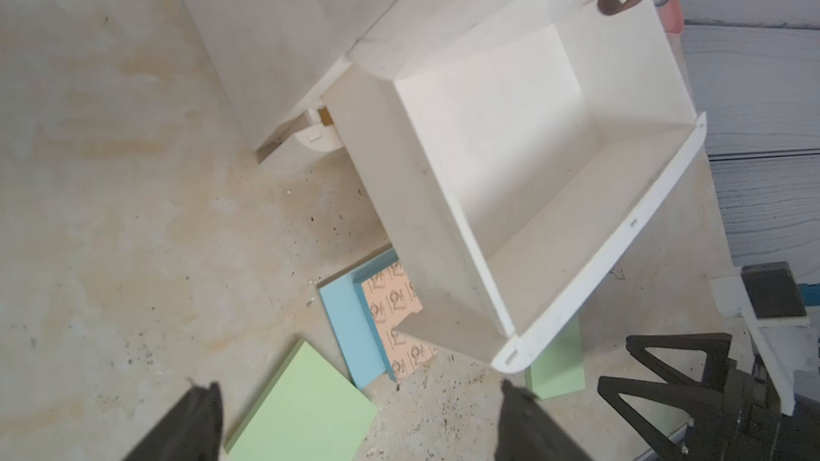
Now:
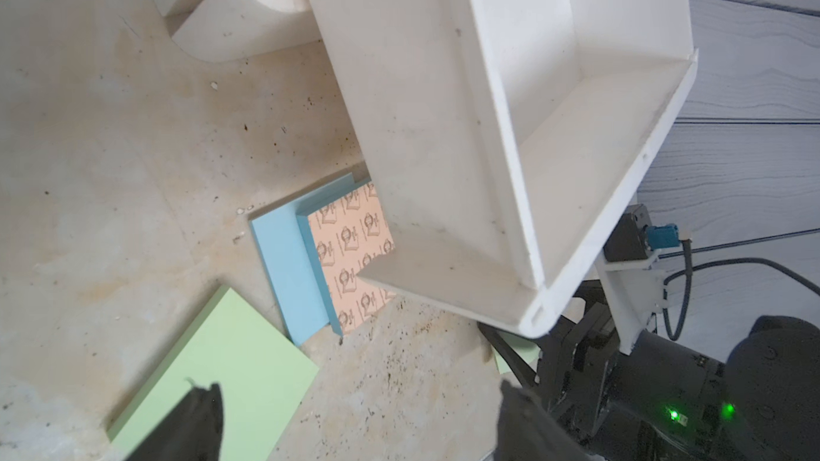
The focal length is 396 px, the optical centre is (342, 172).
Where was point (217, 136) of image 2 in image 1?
[291, 227]
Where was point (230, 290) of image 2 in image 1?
[306, 343]
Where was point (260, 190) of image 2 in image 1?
[325, 265]
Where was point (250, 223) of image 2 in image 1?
[318, 291]
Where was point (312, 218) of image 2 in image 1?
[365, 285]
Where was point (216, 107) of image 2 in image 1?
[290, 207]
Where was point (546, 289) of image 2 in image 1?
[518, 337]
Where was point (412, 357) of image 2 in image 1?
[468, 405]
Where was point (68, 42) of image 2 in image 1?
[197, 179]
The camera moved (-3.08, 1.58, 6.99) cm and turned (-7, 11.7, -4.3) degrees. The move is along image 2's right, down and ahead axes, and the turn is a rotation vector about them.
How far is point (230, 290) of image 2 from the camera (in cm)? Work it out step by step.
Same point in image 1: (306, 343)
Lens distortion: small, but non-square pixels can throw off triangulation
Depth ≈ 20.5 cm
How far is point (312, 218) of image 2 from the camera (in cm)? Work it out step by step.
Same point in image 1: (365, 285)
Lens distortion: small
Without the rotation = (365, 285) rotated by (7, -11.7, 4.3) degrees = (277, 233)
Parallax in x = 277 - 312 = -35 px
Pixels from centre = 277 - 342 = -65 px
Depth = (focal length × move right - pixels from centre × move ahead) / parallax = (396 × (-3.08) - (-65) × 6.99) / (-35) = (-1219.68 - (-454.35)) / (-35) = -765.33 / (-35) = 21.9 cm
